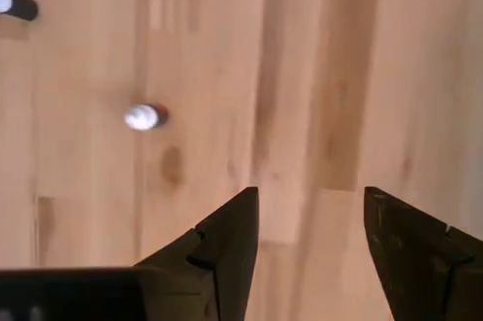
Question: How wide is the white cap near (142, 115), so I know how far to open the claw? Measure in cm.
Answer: 2.0

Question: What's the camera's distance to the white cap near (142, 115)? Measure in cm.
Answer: 22.3

